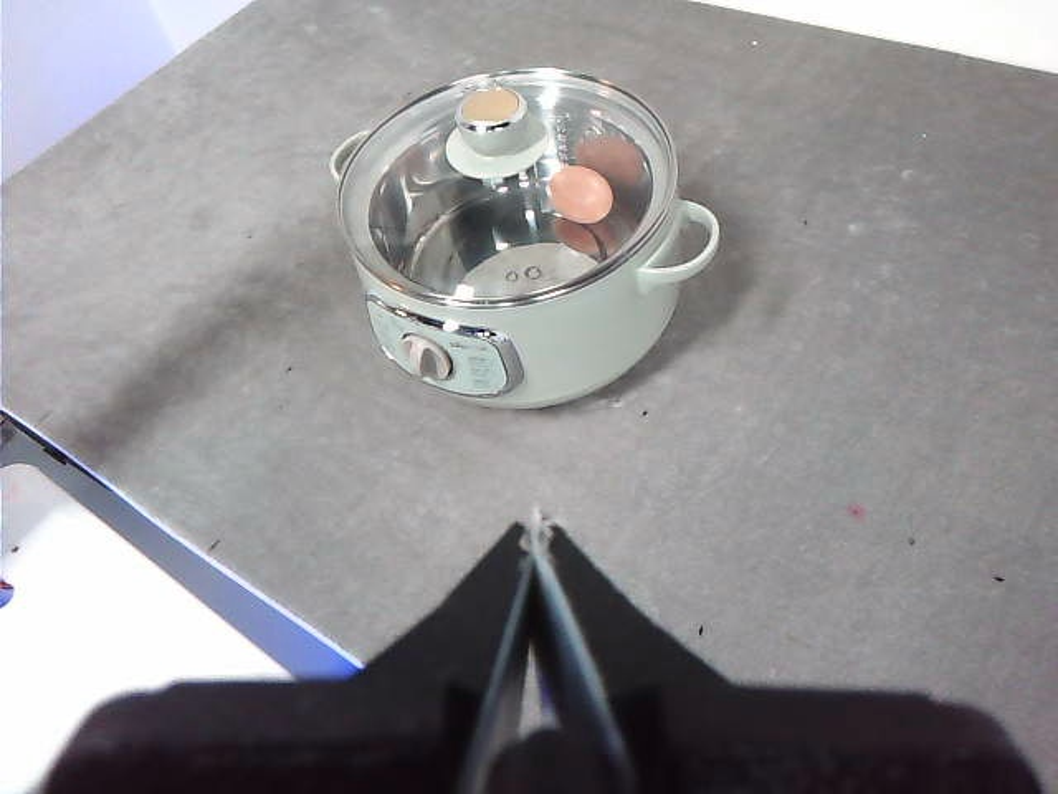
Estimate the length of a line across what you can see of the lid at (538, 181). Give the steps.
True size ≈ 23.9 cm
Edge pixels: (340, 219), (673, 157)
Apparent size = √((673 − 340)² + (219 − 157)²) = 339 px
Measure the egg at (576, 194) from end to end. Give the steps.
True size ≈ 5.1 cm
Edge pixels: (551, 194), (612, 194)
Apparent size = 612 − 551 = 61 px
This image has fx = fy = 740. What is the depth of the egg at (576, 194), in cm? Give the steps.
Depth = focal length × true size ÷ apparent size = 740 × 5.1 ÷ 61 = 61.9 cm
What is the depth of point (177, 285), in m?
0.692
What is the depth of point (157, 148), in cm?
81.4
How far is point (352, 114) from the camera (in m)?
0.805
